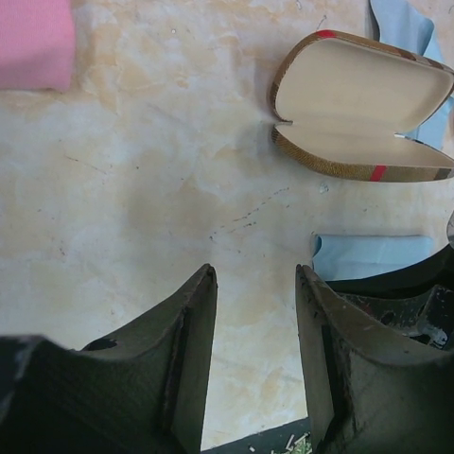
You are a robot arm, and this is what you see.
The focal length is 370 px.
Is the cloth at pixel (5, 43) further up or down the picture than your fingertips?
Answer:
up
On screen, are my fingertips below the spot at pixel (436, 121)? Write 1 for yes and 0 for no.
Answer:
1
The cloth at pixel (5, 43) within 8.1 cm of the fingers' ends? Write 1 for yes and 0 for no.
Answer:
0
